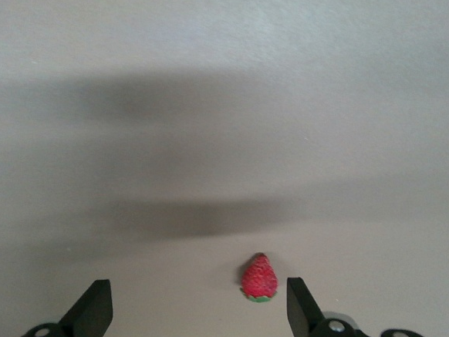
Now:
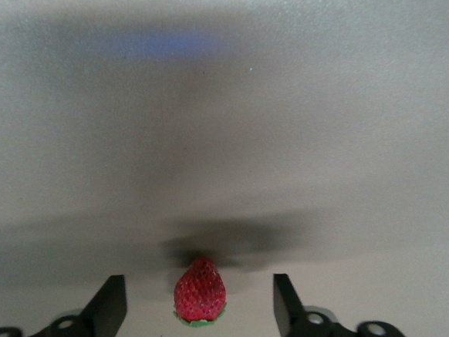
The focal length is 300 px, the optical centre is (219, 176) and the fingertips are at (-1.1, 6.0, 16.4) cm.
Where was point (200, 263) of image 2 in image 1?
[260, 258]
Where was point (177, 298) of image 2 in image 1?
[245, 281]
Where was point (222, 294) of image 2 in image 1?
[275, 280]
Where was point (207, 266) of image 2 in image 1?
[266, 261]
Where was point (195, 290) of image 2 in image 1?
[259, 275]
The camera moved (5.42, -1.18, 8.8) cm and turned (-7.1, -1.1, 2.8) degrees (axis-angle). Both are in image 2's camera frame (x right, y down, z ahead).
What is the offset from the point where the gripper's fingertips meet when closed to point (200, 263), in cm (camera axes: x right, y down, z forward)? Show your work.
Same point in image 1: (260, 258)
Lens distortion: small
Corrected for the turn = (260, 258) rotated by (7.1, 1.1, -2.8) degrees = (268, 217)
Disparity in x = 268 − 200 = 68 px
Pixels from centre = 268 − 219 = 49 px
Depth = (focal length × move right − pixels from centre × move ahead) ÷ disparity = (300 × 5.42 − 49 × 8.8) ÷ 68 = (1626 − 431.2) ÷ 68 = 1194.8 ÷ 68 = 17.6 cm
Right of the camera = (x − centre x) × depth ÷ focal length = (200 − 219) × 17.6 ÷ 300 = -1.1 cm
Down from the camera = (y − centre y) × depth ÷ focal length = (263 − 176) × 17.6 ÷ 300 = 5.1 cm
From the fingertips = (right, down, depth) − fingertips = (-1.1, 5.1, 17.6) − (-1.1, 6.0, 16.4) = (0.0, -0.9, 1.2) cm
If I closed now, would that point be between the fingertips? maybe
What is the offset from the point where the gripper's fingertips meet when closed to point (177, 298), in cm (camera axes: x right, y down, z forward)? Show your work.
Same point in image 1: (245, 281)
Lens distortion: small
Corrected for the turn = (245, 281) rotated by (7.1, 1.1, -2.8) degrees = (254, 240)
Disparity in x = 254 − 177 = 77 px
Pixels from centre = 254 − 219 = 35 px
Depth = (focal length × move right − pixels from centre × move ahead) ÷ disparity = (300 × 5.42 − 35 × 8.8) ÷ 77 = (1626 − 308) ÷ 77 = 1318 ÷ 77 = 17.1 cm
Right of the camera = (x − centre x) × depth ÷ focal length = (177 − 219) × 17.1 ÷ 300 = -2.4 cm
Down from the camera = (y − centre y) × depth ÷ focal length = (298 − 176) × 17.1 ÷ 300 = 7.0 cm
From the fingertips = (right, down, depth) − fingertips = (-2.4, 7.0, 17.1) − (-1.1, 6.0, 16.4) = (-1.3, 1.0, 0.7) cm
If I closed now, would that point be between the fingertips? maybe
